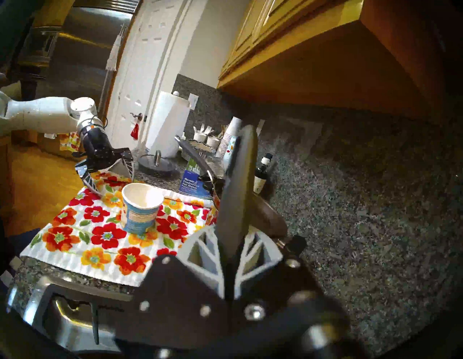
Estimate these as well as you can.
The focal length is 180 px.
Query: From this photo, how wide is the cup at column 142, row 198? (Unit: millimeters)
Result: My estimate is 73 millimeters.
